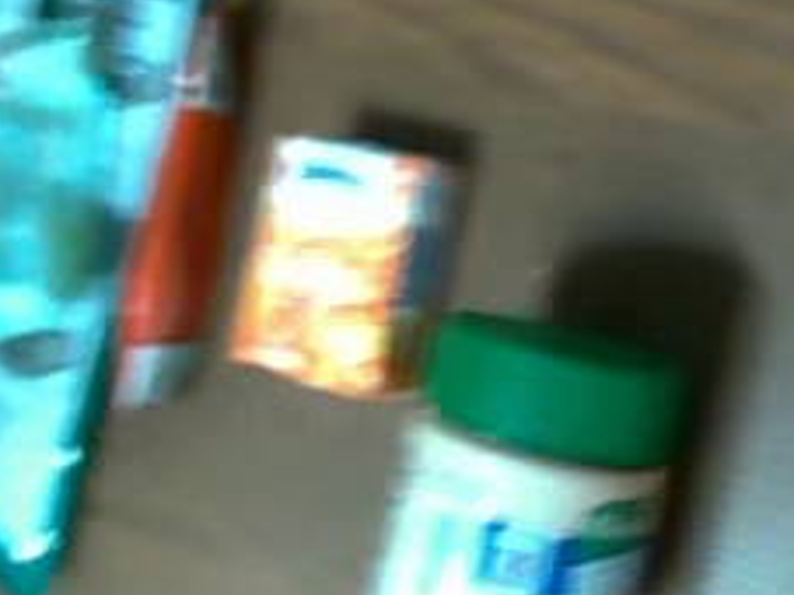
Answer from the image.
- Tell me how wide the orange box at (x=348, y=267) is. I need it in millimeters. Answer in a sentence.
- To fit around the orange box at (x=348, y=267), the fingers should spread 60 mm.
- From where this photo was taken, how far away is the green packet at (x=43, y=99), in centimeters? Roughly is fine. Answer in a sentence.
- The camera is separated from the green packet at (x=43, y=99) by 41 cm.
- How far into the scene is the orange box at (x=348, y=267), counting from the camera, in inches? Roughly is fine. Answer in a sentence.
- Relative to the camera, the orange box at (x=348, y=267) sits at a depth of 13 in.
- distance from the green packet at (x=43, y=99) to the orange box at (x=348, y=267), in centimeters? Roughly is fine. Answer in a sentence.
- Going straight from the green packet at (x=43, y=99) to the orange box at (x=348, y=267) covers 15 cm.
